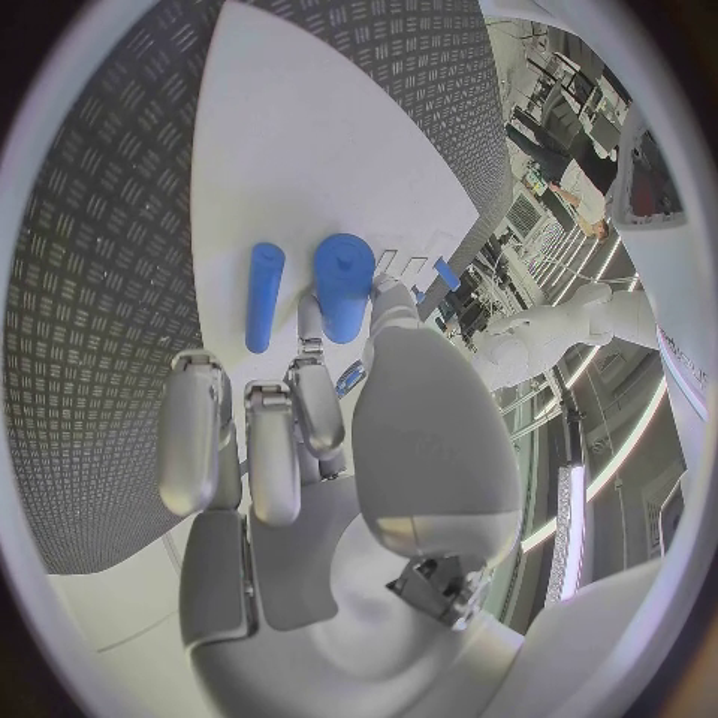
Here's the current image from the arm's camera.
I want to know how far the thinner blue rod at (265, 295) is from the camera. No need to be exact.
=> Maybe 3 in.
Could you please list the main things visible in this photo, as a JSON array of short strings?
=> ["robot hand", "thin blue cylinder", "thick blue cylinder", "small blue pieces", "white surface", "dark patterned surface", "white robot arm", "person", "strip lights"]
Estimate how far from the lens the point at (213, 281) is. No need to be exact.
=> It's roughly 3 in from the lens.
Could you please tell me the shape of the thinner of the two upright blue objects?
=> A long, slim cylinder
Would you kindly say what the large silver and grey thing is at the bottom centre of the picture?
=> It is a robot hand with jointed fingers.
